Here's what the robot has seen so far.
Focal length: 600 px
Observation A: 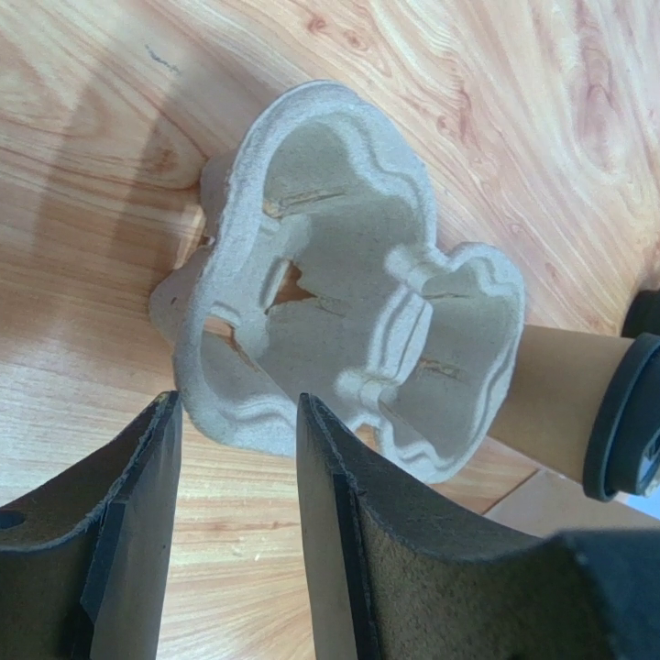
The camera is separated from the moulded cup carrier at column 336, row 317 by 20.7 centimeters.
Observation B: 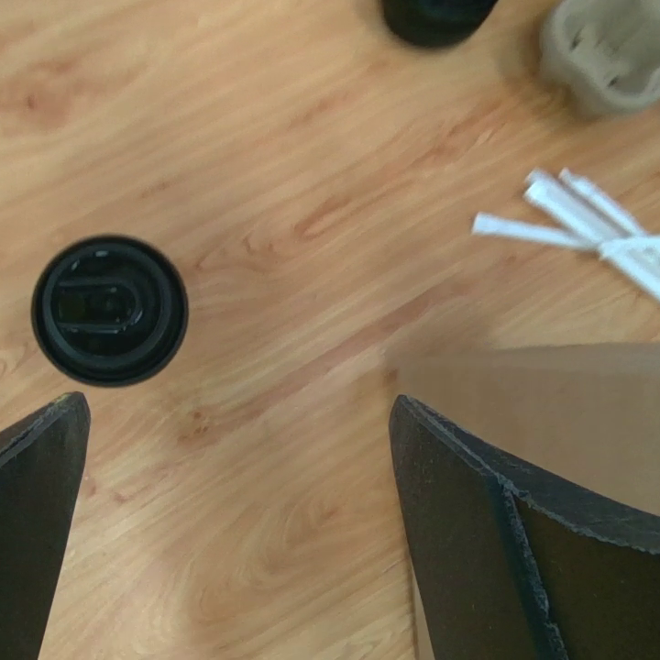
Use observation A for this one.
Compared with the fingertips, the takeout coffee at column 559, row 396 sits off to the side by 15.7 centimeters to the right.
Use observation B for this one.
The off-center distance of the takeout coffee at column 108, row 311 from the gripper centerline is 7.5 centimeters to the left.
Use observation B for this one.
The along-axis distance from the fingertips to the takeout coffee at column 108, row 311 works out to 14.0 centimeters.
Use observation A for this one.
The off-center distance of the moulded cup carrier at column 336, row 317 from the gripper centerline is 3.3 centimeters to the right.
